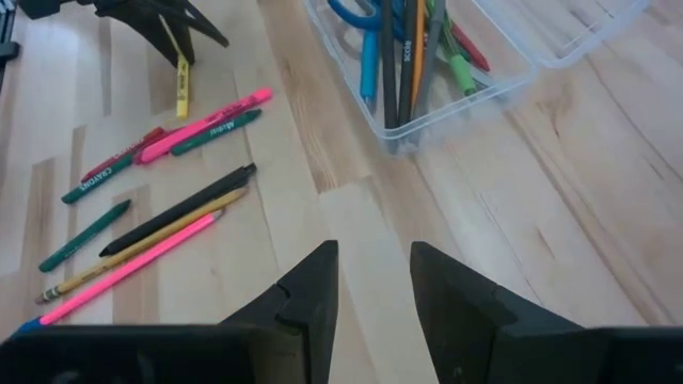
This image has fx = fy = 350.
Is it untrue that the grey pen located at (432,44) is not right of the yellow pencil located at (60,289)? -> Yes.
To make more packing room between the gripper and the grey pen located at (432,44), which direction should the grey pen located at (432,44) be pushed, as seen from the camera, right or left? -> Right.
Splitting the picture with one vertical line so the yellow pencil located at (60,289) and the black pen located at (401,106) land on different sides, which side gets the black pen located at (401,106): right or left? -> Right.
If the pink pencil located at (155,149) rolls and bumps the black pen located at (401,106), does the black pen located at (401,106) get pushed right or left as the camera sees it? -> Right.
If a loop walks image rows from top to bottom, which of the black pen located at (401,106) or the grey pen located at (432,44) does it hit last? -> The black pen.
